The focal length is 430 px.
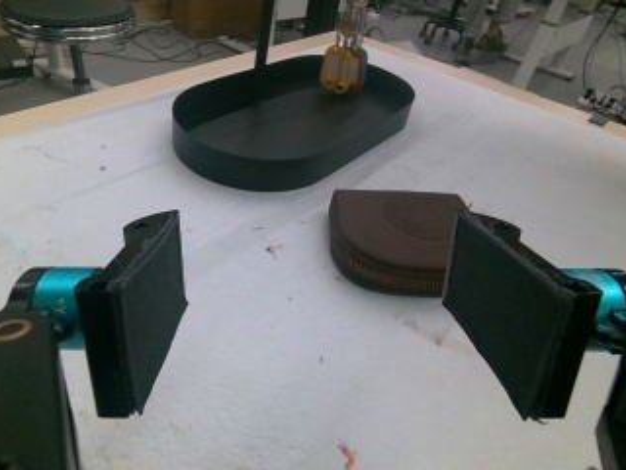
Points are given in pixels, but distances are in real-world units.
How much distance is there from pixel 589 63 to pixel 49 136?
364.6cm

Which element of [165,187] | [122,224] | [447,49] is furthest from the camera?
[447,49]

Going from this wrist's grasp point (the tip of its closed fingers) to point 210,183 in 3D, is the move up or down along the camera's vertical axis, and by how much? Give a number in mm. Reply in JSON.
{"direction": "up", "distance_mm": 49}

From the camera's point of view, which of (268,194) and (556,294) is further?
(268,194)

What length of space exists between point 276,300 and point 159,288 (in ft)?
0.56

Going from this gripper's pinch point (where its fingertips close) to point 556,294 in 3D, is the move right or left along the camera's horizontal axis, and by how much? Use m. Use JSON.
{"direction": "right", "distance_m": 0.041}

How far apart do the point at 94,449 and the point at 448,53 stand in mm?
3242

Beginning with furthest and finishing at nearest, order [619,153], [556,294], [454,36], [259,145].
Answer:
[454,36] → [619,153] → [259,145] → [556,294]

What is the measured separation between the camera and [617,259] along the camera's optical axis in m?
0.35

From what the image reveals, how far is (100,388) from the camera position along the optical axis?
0.238 feet

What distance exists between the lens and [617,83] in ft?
9.27

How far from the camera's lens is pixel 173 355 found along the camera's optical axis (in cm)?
21.4

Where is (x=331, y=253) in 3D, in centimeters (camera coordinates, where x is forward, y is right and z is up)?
(29.7, 1.2, -1.3)

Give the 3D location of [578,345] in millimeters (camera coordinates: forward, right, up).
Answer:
(75, 44, -19)

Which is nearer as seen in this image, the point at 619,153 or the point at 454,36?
the point at 619,153

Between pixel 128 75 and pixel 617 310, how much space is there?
7.304ft

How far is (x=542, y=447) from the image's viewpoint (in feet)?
0.71

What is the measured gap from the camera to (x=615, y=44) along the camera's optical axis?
355.4cm

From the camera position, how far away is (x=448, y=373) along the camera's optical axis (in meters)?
0.24

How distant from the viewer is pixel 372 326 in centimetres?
25.4

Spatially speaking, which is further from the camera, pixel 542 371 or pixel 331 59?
pixel 331 59

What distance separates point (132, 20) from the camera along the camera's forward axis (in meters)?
1.05

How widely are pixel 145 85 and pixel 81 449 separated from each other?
0.42m

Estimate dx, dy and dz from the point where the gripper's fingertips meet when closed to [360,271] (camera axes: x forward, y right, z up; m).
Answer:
(0.153, 0.029, -0.015)

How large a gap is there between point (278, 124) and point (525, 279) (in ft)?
1.23

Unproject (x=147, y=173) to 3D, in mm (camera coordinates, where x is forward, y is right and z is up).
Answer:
(330, -133, 49)

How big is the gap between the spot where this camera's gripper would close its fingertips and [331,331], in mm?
140
